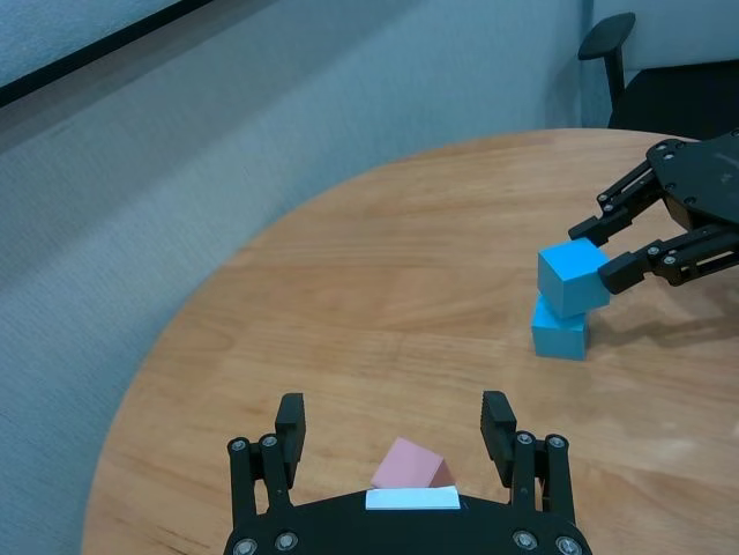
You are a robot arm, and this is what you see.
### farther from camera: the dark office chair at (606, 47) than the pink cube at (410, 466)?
yes

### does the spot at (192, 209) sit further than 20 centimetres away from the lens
yes

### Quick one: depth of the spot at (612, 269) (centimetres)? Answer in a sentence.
The range from the camera to the spot at (612, 269) is 23.8 centimetres.

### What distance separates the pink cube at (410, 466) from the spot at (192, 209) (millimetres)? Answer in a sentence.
The spot at (192, 209) lies at a distance from the pink cube at (410, 466) of about 386 millimetres.

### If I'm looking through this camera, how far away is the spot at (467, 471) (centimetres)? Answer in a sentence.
In this image, the depth of the spot at (467, 471) is roughly 26.0 centimetres.

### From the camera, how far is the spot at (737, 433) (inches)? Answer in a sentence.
In this image, the depth of the spot at (737, 433) is roughly 8.9 inches.

